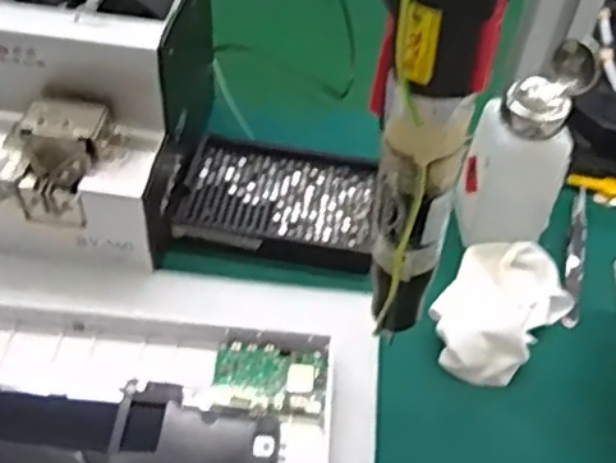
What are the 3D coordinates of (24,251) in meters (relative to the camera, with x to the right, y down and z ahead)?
(-0.188, 0.013, 0.504)

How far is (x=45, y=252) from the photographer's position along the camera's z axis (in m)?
0.500

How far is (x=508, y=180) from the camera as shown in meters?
0.485

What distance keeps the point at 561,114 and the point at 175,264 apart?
0.875 ft

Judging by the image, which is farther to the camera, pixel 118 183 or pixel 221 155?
pixel 221 155

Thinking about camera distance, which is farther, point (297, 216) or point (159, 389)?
point (297, 216)

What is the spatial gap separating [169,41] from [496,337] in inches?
10.43

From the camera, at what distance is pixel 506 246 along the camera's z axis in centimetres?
51.5

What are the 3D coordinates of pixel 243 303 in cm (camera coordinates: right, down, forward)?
(-4.2, 4.6, 48.7)

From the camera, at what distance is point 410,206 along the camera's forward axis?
12.54 inches

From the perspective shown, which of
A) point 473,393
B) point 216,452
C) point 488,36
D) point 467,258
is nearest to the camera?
point 488,36

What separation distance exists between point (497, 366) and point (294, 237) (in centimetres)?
15.8

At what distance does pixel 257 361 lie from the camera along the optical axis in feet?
1.469

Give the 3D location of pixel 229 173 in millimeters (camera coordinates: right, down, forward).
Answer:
(-58, -43, 553)

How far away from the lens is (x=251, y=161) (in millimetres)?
560

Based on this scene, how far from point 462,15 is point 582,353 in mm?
312

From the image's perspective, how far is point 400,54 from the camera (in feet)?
0.874

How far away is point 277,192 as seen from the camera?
1.785ft

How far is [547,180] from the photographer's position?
0.483m

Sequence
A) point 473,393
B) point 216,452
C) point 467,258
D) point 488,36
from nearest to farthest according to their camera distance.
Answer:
point 488,36
point 216,452
point 473,393
point 467,258

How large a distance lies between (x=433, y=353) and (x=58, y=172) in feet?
0.842

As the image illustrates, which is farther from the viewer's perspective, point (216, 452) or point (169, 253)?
point (169, 253)

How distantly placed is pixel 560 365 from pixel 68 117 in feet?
1.131
